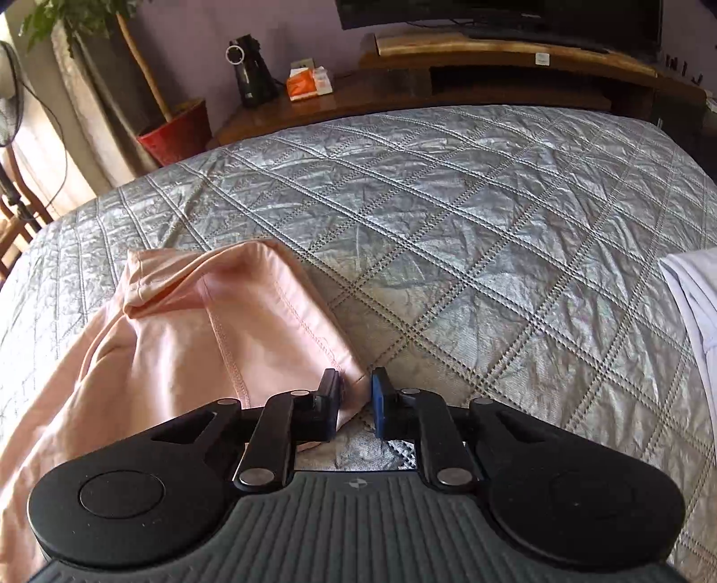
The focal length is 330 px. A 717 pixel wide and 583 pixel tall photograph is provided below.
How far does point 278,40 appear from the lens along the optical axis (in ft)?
2.983

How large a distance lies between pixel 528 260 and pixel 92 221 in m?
0.569

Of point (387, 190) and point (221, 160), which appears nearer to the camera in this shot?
point (387, 190)

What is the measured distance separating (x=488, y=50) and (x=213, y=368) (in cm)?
85.7

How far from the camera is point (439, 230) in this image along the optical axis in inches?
9.02

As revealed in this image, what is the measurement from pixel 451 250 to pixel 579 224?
0.353ft

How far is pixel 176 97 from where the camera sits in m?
1.028

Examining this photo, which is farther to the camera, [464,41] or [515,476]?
[464,41]

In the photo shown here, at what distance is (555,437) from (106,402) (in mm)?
220

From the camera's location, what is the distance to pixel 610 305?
0.164 m

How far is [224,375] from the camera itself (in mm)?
161

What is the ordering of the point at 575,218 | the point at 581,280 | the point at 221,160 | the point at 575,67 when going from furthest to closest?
the point at 575,67 → the point at 221,160 → the point at 575,218 → the point at 581,280

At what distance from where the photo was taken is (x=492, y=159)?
0.271 metres

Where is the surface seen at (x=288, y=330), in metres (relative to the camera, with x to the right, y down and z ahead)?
(-0.037, 0.016, 0.175)

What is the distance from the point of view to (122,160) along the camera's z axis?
885 millimetres

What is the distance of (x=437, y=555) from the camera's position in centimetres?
3.8

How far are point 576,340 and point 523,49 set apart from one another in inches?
31.97

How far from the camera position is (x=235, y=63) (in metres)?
0.790

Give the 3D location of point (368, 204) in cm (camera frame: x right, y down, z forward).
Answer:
(0.9, -7.8, 26.2)

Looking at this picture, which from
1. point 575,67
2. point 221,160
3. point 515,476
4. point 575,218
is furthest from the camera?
point 575,67

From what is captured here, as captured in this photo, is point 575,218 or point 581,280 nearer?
point 581,280

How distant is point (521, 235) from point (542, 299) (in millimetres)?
56

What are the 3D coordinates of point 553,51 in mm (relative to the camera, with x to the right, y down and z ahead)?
(492, -627, 555)
